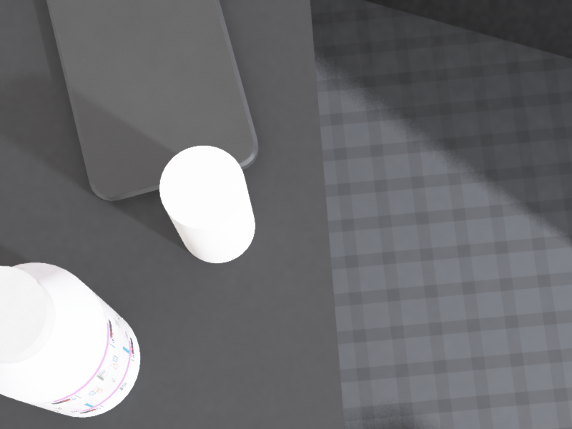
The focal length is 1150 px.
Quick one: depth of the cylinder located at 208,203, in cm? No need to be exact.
About 44 cm
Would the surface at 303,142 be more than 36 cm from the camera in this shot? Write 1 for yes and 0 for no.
1
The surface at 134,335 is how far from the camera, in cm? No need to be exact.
About 50 cm
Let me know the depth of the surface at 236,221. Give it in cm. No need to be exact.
About 45 cm
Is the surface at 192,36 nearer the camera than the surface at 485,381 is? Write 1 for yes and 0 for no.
1
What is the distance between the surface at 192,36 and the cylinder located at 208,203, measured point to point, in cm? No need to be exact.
About 11 cm
